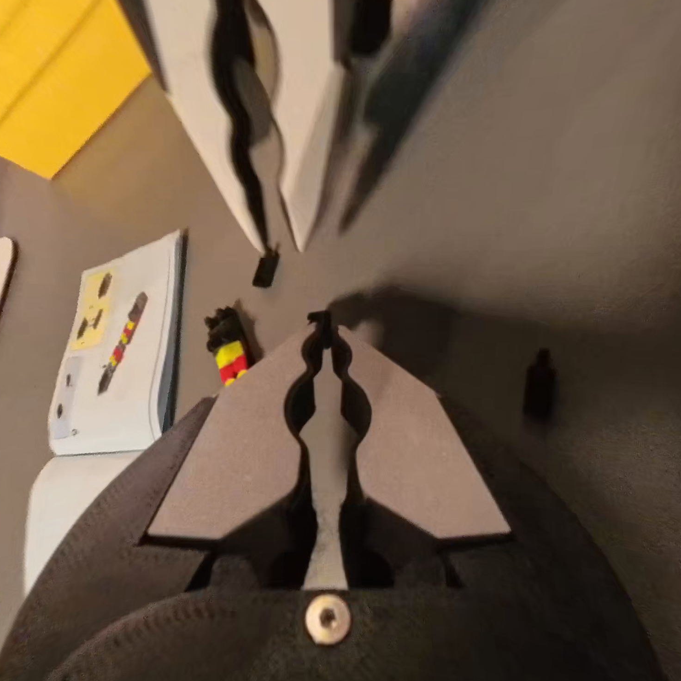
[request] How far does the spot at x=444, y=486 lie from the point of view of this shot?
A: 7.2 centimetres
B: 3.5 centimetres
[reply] A: 7.2 centimetres
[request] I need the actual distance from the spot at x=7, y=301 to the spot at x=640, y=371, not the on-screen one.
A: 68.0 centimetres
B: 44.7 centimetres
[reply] B: 44.7 centimetres
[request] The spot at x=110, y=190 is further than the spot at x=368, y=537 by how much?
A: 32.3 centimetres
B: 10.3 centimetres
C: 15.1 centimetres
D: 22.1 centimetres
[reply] D: 22.1 centimetres
